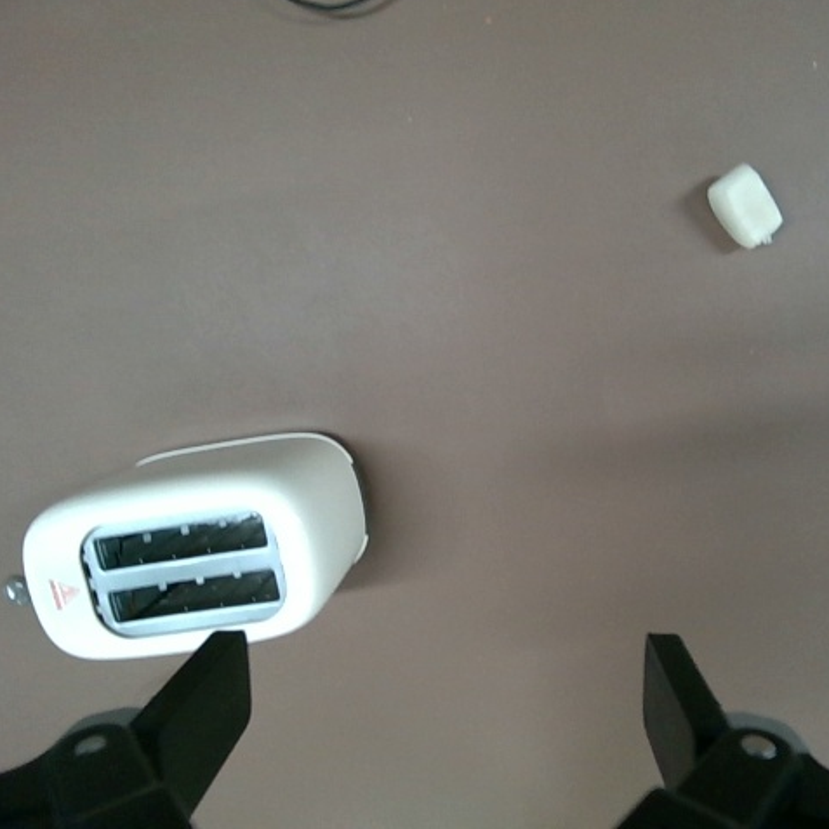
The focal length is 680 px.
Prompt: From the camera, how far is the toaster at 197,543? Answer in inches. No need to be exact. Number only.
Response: 20

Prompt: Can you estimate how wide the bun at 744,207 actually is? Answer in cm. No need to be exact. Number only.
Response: 5

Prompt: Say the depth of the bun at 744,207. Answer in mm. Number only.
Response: 559

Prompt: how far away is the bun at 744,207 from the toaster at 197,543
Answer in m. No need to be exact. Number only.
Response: 0.52

